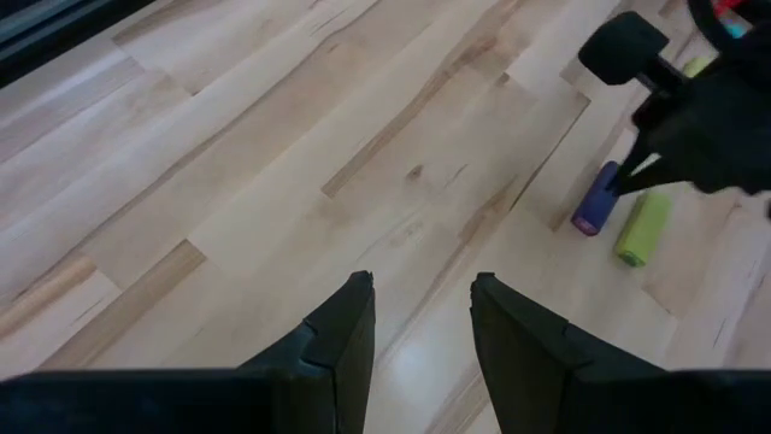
Width of the yellow-green block near (641, 234) please. Give it in inches. Digits only.
1.2
